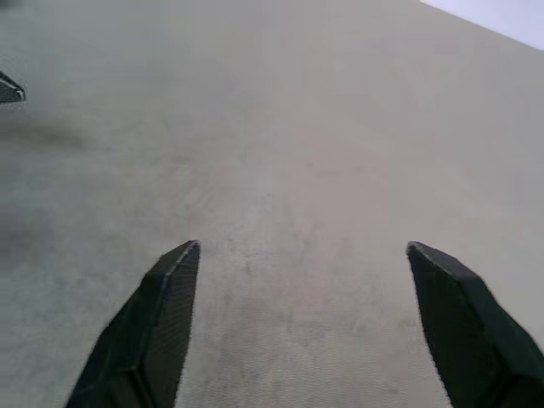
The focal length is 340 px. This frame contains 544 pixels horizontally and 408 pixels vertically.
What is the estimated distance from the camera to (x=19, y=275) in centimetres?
13.9

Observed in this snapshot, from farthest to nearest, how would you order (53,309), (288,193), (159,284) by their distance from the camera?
(288,193) > (53,309) > (159,284)

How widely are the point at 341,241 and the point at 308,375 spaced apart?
7.0 cm

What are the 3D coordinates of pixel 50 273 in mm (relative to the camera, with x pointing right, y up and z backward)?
(-93, -29, -142)

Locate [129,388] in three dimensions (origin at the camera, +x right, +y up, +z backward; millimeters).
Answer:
(-25, -33, -60)

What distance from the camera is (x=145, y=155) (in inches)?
7.93

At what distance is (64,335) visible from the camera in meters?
0.126

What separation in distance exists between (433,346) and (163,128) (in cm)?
19.6

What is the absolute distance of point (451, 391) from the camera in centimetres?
7.6

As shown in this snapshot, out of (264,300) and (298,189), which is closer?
(264,300)

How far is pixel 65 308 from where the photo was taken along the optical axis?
0.133m

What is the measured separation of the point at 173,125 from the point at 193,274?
15.5cm

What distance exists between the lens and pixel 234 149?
22.0 centimetres

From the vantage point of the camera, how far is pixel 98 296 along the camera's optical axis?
0.455 ft

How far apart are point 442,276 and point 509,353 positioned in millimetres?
23

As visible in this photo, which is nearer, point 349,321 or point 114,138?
point 349,321

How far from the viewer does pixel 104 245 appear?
155 mm

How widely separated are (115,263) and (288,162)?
4.72 inches

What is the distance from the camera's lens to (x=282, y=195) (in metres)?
0.197

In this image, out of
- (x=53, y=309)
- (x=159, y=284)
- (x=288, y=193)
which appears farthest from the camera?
(x=288, y=193)

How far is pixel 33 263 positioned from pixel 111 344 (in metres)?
0.107

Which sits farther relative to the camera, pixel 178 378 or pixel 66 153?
pixel 66 153

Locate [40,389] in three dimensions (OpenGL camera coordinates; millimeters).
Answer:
(-78, -64, -114)
